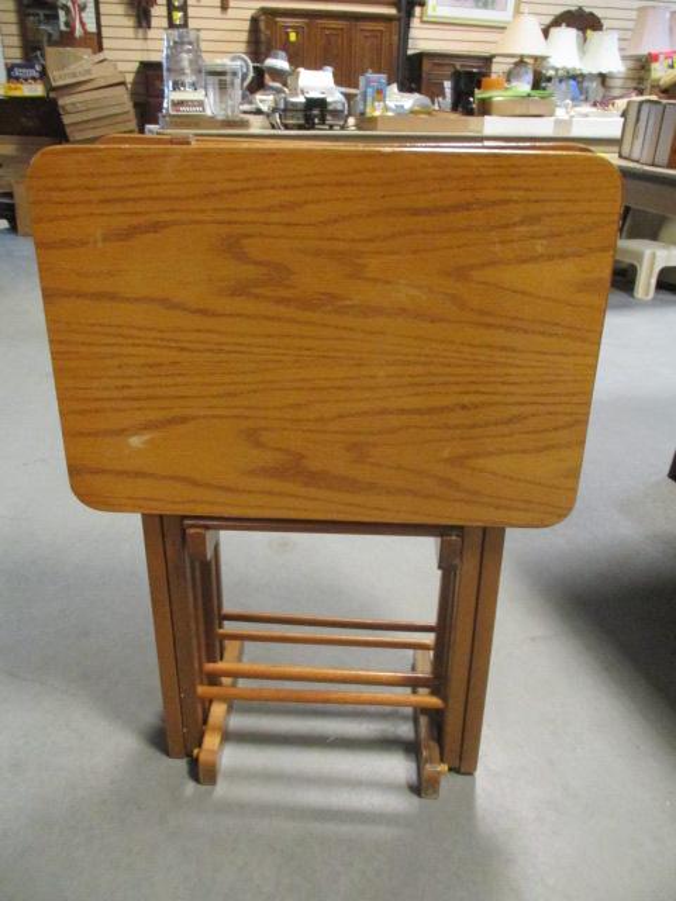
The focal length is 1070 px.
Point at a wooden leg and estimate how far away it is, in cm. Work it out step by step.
Location: (480, 646)
Endpoints: (466, 770), (495, 528)
Apparent span = √((495 − 466)² + (770 − 528)²) = 244 px
Real span ≈ 25.8 cm
Depth = focal length × real span / apparent span = 1070 × 25.8 / 244 = 113.1 cm
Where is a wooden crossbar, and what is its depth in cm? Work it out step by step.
Location: (318, 697)
Endpoints: (197, 691), (442, 703)
Apparent span = √((442 − 197)² + (703 − 691)²) = 245 px
Real span ≈ 26.9 cm
Depth = focal length × real span / apparent span = 1070 × 26.9 / 245 = 117.5 cm
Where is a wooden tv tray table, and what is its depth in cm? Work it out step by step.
Location: (324, 389)
Endpoints: (279, 147), (426, 794)
Apparent span = √((426 − 279)² + (794 − 147)²) = 663 px
Real span ≈ 62.1 cm
Depth = focal length × real span / apparent span = 1070 × 62.1 / 663 = 100.2 cm
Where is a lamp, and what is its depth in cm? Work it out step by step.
Location: (564, 62)
Endpoints: (561, 26), (568, 106)
Apparent span = √((568 − 561)² + (106 − 26)²) = 80 px
Real span ≈ 29.1 cm
Depth = focal length × real span / apparent span = 1070 × 29.1 / 80 = 389.2 cm
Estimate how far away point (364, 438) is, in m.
1.020
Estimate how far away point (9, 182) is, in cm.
346.3
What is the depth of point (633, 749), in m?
1.227
